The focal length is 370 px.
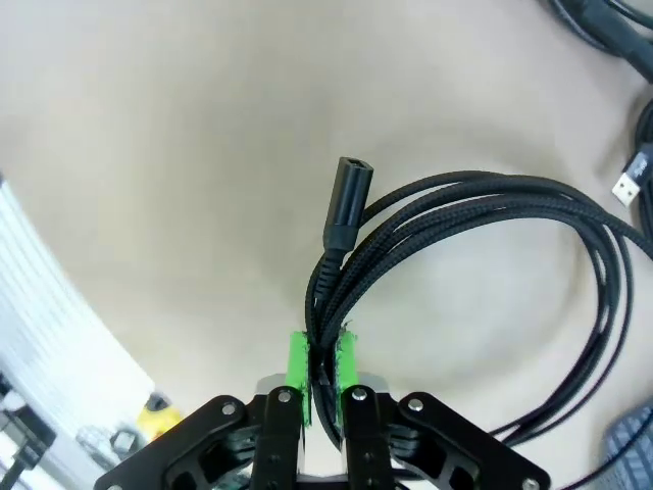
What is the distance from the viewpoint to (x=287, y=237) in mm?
182

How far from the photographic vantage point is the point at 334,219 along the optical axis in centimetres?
12.7

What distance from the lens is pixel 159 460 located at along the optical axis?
0.077 meters

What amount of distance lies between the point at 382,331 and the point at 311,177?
95 millimetres

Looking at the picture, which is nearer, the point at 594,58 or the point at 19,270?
the point at 594,58

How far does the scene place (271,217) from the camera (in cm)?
17.9

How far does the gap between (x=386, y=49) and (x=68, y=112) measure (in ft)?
0.559

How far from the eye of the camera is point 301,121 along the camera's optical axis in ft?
0.517

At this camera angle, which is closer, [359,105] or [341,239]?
[341,239]

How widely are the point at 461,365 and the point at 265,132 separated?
0.575ft

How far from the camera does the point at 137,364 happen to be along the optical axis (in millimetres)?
234

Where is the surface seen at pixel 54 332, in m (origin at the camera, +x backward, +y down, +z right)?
(-0.426, 0.116, -0.397)

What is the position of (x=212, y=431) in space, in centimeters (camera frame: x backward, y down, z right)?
(-9.1, 5.0, -3.2)

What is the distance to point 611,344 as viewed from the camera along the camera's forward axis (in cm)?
20.0

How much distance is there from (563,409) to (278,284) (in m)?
0.238

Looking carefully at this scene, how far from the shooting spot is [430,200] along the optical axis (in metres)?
0.129

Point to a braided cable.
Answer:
[459,199]

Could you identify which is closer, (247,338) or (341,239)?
(341,239)
